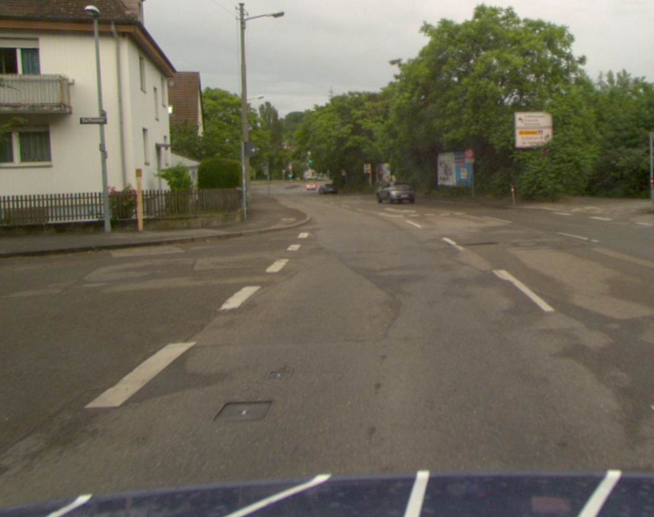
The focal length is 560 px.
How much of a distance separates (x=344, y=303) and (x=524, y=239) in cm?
756

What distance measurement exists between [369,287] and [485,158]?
84.5ft

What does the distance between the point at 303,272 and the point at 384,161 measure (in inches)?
2131

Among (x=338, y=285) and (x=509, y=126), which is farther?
(x=509, y=126)

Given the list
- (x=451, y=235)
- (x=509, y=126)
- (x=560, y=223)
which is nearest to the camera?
(x=451, y=235)

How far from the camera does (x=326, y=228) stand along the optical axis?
19728 millimetres

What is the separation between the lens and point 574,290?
7.75 m

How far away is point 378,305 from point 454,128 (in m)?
31.0

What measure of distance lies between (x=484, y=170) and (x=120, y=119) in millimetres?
20767

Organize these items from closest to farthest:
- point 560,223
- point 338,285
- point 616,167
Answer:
point 338,285 < point 560,223 < point 616,167

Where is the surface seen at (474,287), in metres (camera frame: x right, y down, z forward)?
(2.31, 0.43, 8.47)

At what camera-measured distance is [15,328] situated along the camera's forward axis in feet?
25.6

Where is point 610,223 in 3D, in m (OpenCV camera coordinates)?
(9.61, -1.13, 17.65)

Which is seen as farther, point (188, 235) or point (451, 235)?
point (188, 235)

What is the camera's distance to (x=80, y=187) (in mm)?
20696

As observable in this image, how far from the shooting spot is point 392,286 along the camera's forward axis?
29.6ft

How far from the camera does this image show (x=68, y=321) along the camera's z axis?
7925 millimetres

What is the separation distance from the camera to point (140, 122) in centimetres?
2219

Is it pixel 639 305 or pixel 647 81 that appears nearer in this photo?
pixel 639 305

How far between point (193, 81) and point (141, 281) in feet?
150

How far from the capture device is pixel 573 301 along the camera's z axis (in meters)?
7.04

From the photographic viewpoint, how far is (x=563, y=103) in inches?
1105

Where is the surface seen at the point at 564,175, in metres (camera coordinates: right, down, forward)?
(12.14, -4.09, 26.64)
